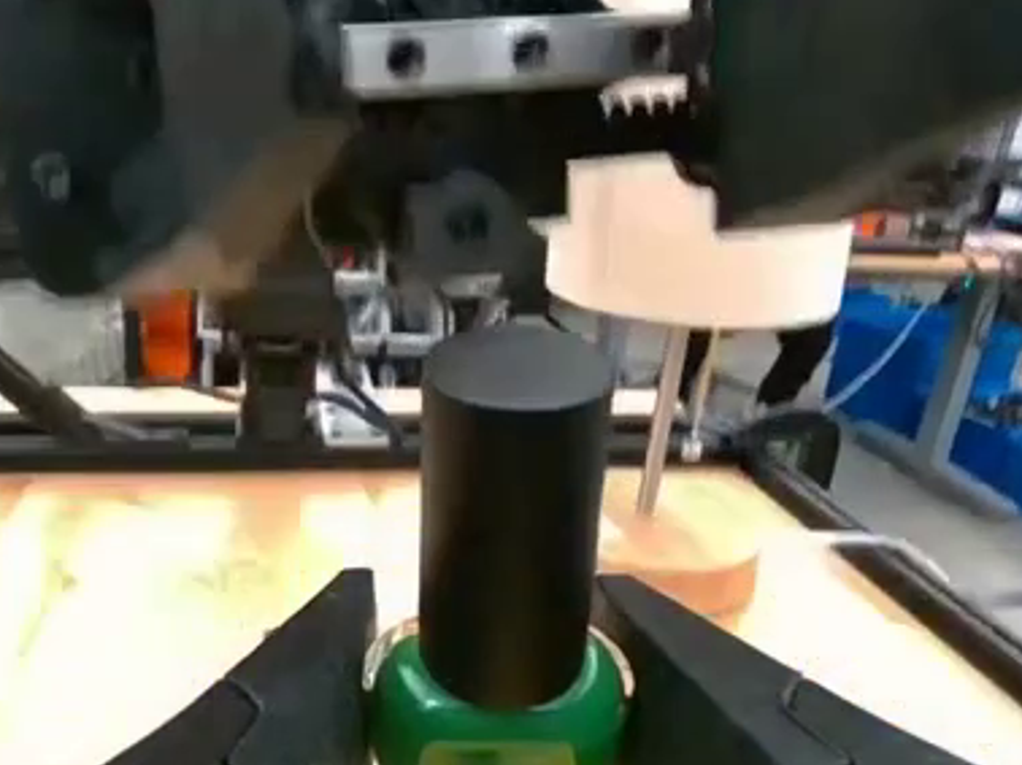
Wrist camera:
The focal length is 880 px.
[request] How wide do my fingers need to spread to hold the black cap?
[reply] 1.6 centimeters
[request] Along whichever side is longest, how long is the black cap?
(a) 3.7 centimeters
(b) 8.0 centimeters
[reply] (a)
[request] depth of the black cap
(a) 7.6 centimeters
(b) 15.3 centimeters
(c) 31.0 centimeters
(d) 3.8 centimeters
[reply] (a)
[request] In this picture, how far from the camera is the green bottle?
(a) 5.8 centimeters
(b) 11.6 centimeters
(c) 8.2 centimeters
[reply] (c)
